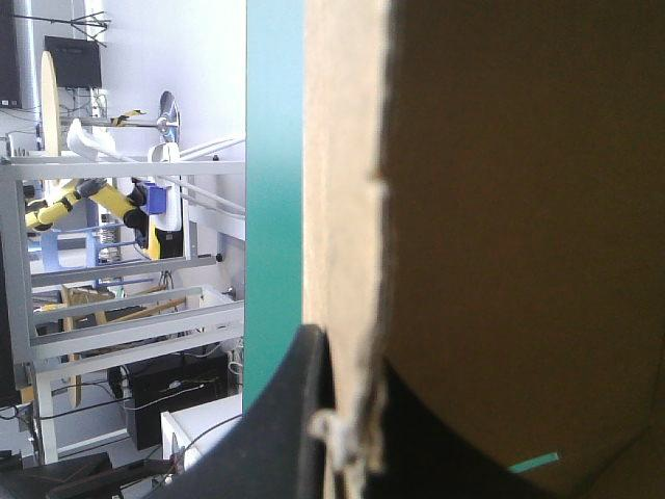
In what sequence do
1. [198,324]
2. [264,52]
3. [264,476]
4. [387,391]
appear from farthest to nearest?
[198,324] → [264,52] → [387,391] → [264,476]

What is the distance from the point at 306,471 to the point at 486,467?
2.2 cm

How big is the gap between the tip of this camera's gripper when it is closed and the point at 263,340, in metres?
0.49

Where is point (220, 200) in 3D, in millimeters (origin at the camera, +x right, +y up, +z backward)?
(-711, 157, -3396)

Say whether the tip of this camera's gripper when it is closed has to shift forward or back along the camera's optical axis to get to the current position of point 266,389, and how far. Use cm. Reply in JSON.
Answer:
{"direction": "back", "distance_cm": 3.3}

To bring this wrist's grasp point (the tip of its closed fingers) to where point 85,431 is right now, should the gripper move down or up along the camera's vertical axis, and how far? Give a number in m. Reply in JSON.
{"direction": "down", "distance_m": 1.052}

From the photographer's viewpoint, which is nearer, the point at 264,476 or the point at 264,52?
the point at 264,476

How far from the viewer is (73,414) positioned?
270.7cm

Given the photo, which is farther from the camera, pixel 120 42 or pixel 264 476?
pixel 120 42

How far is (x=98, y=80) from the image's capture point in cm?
486.5

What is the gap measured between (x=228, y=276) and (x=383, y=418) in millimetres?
3594

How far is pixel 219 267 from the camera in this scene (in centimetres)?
369.2

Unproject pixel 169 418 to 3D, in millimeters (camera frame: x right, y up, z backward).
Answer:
(-663, -815, -2168)

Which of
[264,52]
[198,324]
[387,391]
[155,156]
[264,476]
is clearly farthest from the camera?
[155,156]

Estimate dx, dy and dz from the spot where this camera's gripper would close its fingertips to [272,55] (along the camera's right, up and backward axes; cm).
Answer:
(-5.9, 20.4, -40.7)

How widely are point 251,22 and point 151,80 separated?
3.95 meters

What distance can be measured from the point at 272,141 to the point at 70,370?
6.674 feet

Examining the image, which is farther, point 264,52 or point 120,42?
point 120,42

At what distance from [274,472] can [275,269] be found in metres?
0.49

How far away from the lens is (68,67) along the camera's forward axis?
15.503ft

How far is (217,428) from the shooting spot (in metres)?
2.07

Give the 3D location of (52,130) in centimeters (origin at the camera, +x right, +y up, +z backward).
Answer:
(-164.4, 55.7, -309.2)

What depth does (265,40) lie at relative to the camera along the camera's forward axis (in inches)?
21.23

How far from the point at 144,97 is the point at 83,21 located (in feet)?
3.95

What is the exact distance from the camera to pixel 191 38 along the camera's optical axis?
3.45 metres

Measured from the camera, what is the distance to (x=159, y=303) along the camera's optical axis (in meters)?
3.62

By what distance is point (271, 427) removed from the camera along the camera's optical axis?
0.246ft
